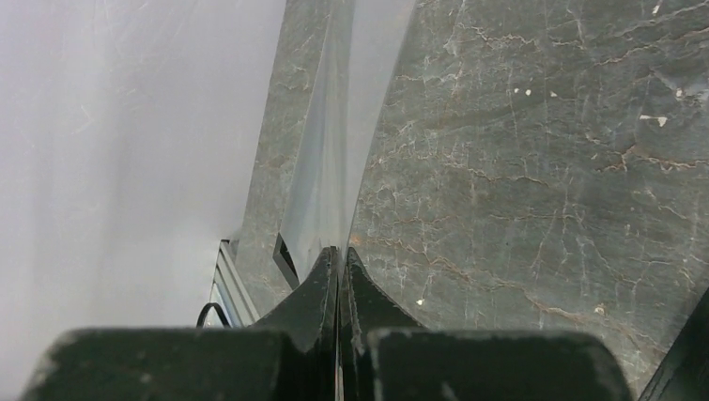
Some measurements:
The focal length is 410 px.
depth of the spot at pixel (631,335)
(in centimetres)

15.0 centimeters

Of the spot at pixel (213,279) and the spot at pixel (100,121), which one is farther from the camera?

the spot at pixel (213,279)

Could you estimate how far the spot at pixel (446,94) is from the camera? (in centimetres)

24.7 centimeters

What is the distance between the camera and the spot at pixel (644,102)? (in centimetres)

15.6 centimeters

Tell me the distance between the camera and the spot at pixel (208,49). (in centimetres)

55.1 centimeters

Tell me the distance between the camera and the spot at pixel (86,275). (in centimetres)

57.6 centimeters

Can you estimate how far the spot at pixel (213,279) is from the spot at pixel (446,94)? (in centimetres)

55.0 centimeters

